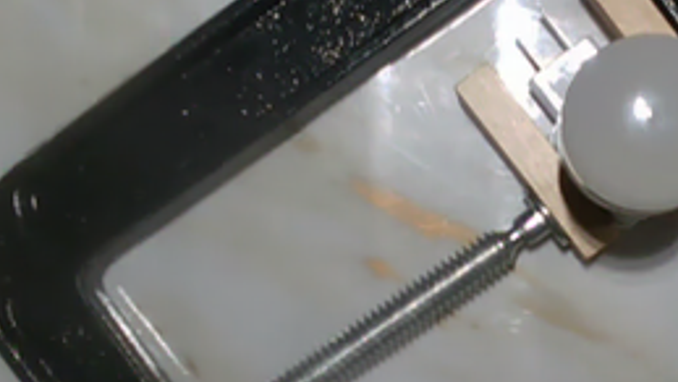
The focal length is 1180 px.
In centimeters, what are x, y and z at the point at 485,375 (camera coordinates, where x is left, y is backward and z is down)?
(-5.2, -41.9, 6.6)

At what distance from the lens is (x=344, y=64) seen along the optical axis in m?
0.419

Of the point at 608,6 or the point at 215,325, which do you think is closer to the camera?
the point at 608,6

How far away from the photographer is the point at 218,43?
0.429m

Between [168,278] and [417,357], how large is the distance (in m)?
0.093

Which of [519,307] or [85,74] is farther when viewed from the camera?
[85,74]

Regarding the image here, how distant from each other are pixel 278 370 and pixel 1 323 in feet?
0.313

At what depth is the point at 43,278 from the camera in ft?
1.418

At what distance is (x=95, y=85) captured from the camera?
44.6cm

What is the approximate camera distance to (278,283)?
432mm

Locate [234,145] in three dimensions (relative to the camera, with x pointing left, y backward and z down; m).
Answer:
(0.036, -0.425, -0.016)

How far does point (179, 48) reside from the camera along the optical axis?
0.432 metres

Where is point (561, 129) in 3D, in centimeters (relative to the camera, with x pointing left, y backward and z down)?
(-5.9, -31.5, -1.7)

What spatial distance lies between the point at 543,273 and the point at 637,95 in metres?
0.122

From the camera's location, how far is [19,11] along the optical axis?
17.76 inches

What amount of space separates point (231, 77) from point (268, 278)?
72 millimetres

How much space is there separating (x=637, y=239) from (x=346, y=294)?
4.18 inches

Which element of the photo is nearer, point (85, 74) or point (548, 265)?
point (548, 265)

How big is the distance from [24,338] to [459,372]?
151mm

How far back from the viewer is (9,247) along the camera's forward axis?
43.4cm

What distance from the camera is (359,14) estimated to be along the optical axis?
42.2 centimetres
